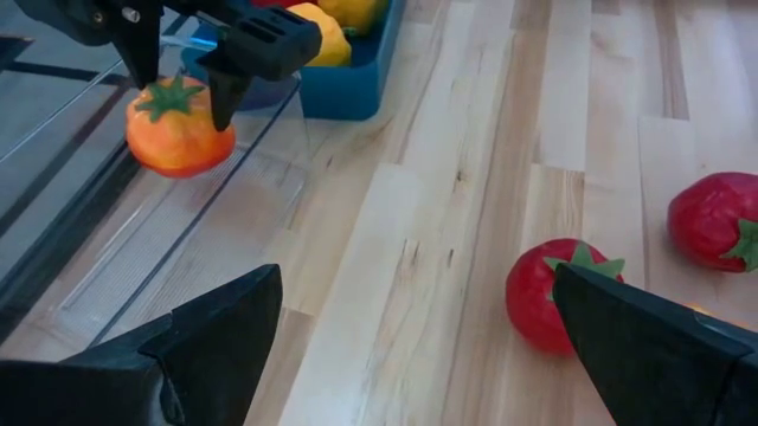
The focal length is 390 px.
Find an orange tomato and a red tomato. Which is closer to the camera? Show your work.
Orange tomato: at (180, 147), depth ≈ 27.2 cm
Red tomato: at (714, 207), depth ≈ 23.7 cm
Comparison: 23.7 < 27.2
Closer to the camera: red tomato
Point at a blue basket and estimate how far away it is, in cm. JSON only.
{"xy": [340, 89], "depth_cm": 34.1}
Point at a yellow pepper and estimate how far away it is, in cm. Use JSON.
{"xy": [335, 51], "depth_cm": 35.8}
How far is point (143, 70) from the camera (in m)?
0.267
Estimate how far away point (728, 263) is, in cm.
23.8
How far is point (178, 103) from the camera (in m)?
0.271
